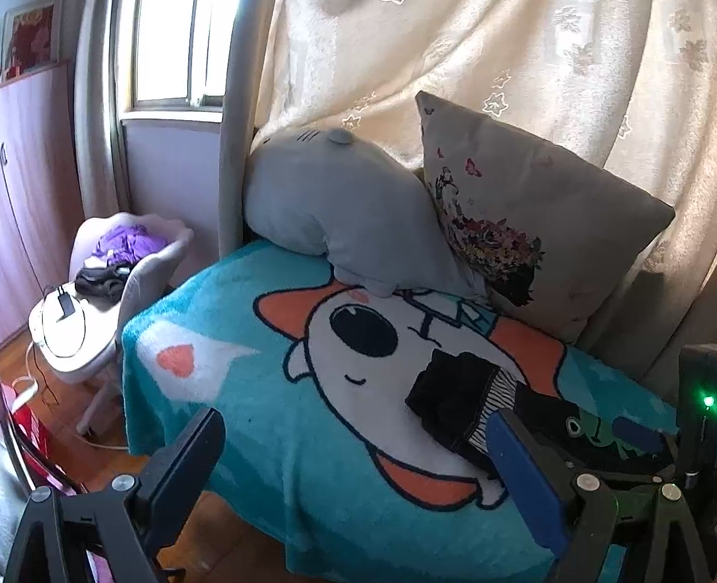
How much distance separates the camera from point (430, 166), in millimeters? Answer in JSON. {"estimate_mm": 465}
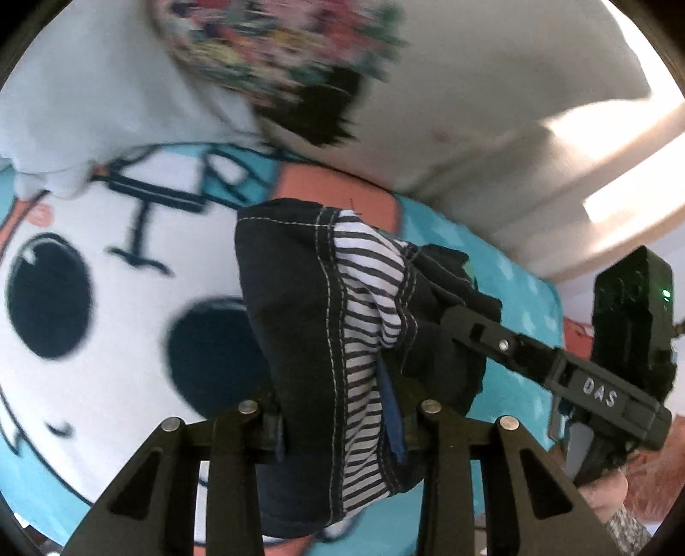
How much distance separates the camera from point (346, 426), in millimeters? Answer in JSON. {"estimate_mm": 88}
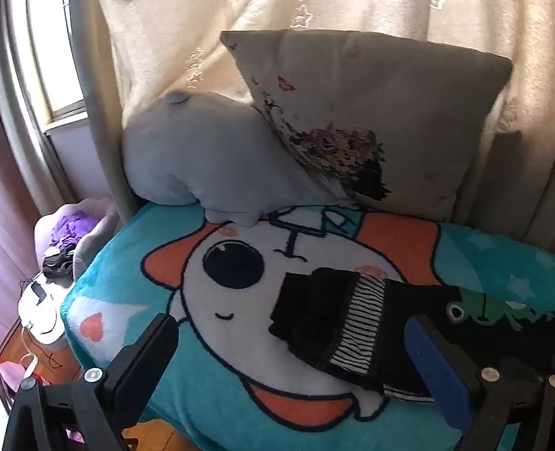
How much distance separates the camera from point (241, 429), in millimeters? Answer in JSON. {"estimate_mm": 230}
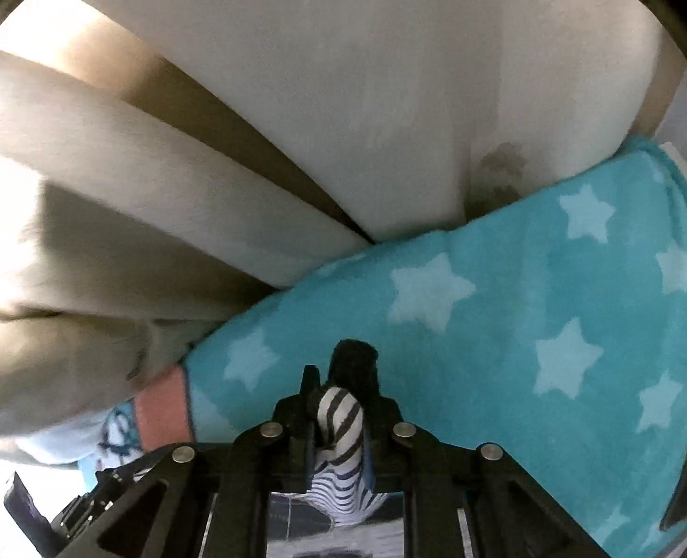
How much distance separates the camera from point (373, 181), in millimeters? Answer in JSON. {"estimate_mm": 168}
